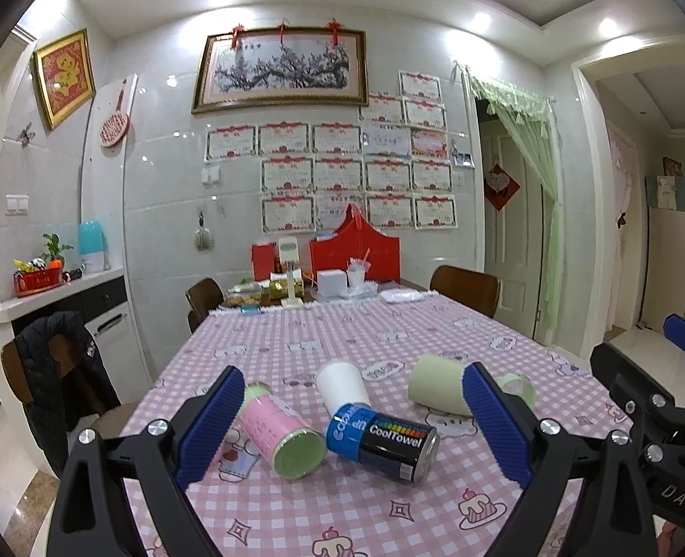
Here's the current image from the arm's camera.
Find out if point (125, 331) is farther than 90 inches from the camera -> No
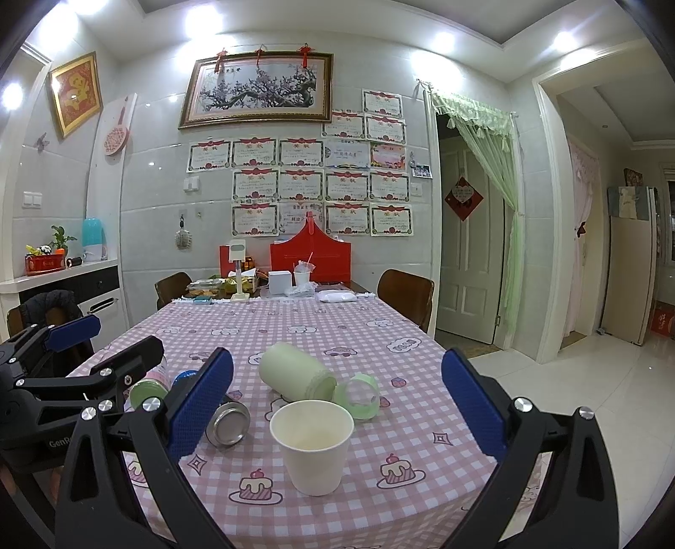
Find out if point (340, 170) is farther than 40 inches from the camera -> Yes
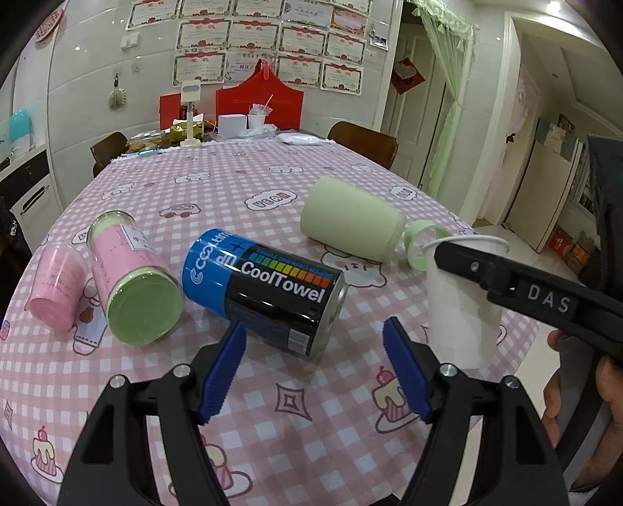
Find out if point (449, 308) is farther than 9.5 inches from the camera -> No
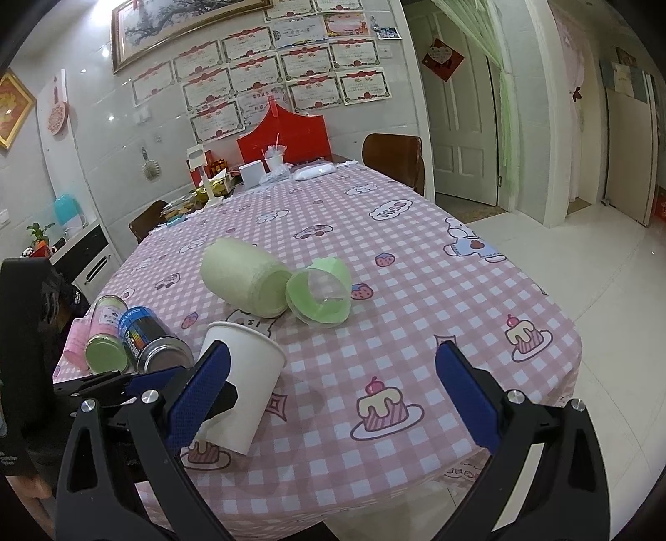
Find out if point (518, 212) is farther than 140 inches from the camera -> No
